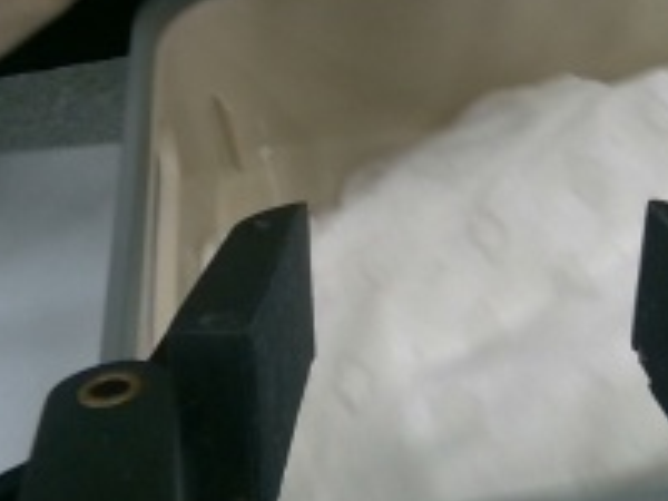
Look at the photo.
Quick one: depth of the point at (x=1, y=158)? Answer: Approximately 31.2 cm.
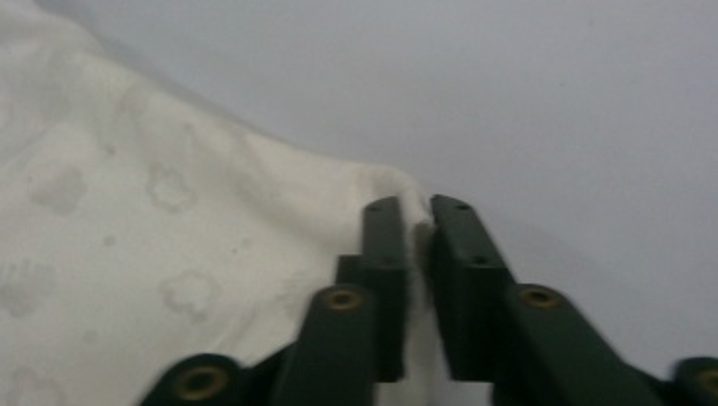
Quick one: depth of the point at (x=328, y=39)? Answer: Approximately 18.3 cm.
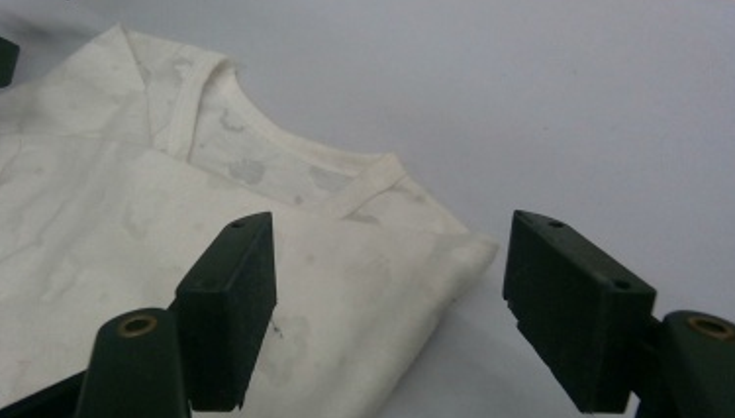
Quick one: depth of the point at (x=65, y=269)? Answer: Approximately 15.0 cm.
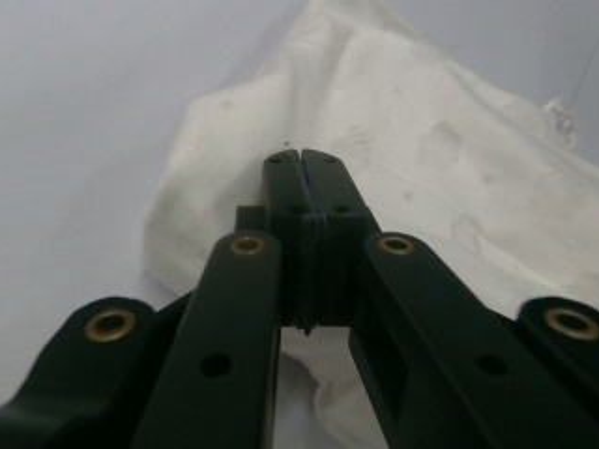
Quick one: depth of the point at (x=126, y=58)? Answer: Approximately 14.9 cm.
